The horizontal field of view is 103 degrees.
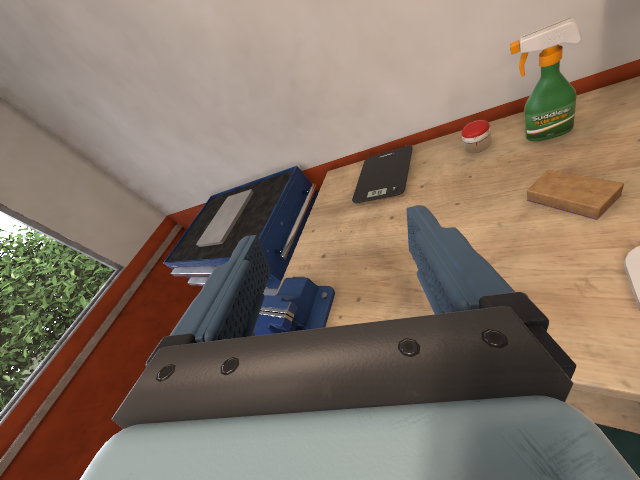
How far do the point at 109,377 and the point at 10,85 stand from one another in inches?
64.25

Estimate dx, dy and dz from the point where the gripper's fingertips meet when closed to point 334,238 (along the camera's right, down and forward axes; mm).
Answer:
(36, -6, 618)

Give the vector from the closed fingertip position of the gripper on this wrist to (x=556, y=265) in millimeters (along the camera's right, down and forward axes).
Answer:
(387, 42, 272)

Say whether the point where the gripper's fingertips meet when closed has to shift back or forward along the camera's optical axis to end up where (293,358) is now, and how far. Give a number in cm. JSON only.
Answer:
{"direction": "back", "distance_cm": 9.2}

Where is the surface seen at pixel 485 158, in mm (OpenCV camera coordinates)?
(416, -205, 640)

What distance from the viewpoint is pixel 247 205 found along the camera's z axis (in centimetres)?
112.9

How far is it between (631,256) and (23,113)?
239.4 cm

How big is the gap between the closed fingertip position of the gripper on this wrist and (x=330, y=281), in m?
0.536

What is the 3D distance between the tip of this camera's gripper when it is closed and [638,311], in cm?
47.3

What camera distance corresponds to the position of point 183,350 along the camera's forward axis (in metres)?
0.071

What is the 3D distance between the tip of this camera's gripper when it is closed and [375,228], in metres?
0.570

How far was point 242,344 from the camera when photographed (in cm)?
6.8

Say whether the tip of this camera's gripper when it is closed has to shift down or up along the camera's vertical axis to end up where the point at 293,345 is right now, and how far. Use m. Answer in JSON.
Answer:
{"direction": "down", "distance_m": 0.026}

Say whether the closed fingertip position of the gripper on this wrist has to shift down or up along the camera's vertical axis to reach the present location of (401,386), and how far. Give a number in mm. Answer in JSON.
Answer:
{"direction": "down", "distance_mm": 28}

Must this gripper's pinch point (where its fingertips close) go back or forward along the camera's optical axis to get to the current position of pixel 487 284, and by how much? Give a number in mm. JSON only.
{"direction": "back", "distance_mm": 74}

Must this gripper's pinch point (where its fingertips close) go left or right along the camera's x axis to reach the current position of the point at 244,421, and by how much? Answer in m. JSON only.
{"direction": "left", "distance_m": 0.023}

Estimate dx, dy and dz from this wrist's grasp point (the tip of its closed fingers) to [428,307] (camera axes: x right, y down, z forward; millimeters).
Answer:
(204, 131, 345)

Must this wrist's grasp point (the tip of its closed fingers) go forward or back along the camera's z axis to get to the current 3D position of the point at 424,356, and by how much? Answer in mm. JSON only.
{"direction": "back", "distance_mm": 99}

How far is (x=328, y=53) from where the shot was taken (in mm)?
696

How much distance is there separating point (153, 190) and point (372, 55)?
1.569 meters
